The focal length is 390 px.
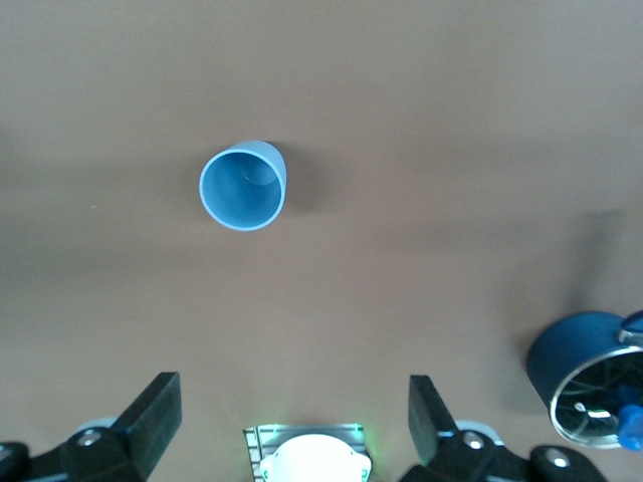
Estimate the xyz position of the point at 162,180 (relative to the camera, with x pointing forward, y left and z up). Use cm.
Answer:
(45.8, 19.1, 7.4)

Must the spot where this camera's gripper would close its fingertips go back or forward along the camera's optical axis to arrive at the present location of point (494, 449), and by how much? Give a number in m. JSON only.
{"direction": "back", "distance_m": 0.063}

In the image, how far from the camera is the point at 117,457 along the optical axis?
3.90 inches

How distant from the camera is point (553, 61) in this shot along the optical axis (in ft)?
1.311

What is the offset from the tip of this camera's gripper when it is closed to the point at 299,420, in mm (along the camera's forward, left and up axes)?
(464, 28, -228)

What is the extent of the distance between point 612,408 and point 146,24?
689 mm

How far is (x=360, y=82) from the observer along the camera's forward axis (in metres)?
0.411

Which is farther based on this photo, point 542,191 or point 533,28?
point 542,191

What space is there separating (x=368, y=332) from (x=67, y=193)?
42.5 cm

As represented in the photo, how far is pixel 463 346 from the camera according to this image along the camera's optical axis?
0.559 meters

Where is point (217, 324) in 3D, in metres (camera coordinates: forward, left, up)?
(0.546, 0.150, -0.116)

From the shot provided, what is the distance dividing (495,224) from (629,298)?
22.8 centimetres

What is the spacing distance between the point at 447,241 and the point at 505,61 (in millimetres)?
209

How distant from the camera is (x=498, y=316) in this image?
53.5cm

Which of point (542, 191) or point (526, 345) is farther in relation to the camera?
point (526, 345)

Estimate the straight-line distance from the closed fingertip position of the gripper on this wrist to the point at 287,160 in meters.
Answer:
0.324

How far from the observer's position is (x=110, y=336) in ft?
1.830

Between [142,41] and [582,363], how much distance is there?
2.011 feet

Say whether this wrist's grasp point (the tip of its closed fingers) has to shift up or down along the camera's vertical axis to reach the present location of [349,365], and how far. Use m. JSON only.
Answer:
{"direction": "down", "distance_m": 0.122}

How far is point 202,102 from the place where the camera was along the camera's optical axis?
0.421 metres

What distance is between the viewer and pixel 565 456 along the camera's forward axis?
0.094 meters

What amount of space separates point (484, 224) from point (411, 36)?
0.764 feet

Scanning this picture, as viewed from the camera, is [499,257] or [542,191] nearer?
[542,191]

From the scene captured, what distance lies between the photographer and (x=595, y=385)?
0.489 metres

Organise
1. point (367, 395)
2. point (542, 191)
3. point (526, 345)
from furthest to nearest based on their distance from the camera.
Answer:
point (367, 395)
point (526, 345)
point (542, 191)

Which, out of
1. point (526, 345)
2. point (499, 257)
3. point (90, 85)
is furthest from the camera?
point (526, 345)

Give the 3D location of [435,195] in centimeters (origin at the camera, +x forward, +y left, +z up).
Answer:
(46.2, -13.3, 5.6)
